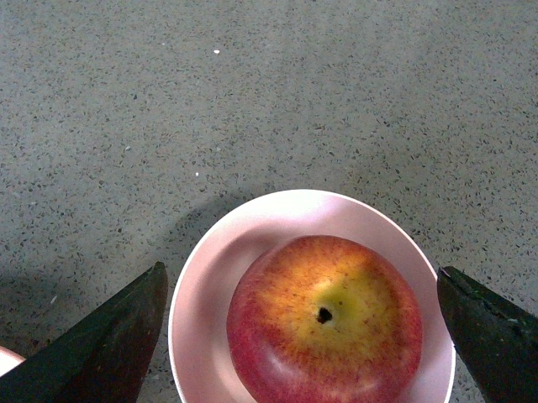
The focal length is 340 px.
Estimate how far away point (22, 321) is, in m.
0.166
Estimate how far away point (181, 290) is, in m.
0.138
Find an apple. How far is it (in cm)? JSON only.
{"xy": [324, 323], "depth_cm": 10.9}
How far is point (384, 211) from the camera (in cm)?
21.0
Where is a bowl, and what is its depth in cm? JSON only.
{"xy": [277, 217], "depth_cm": 16.5}
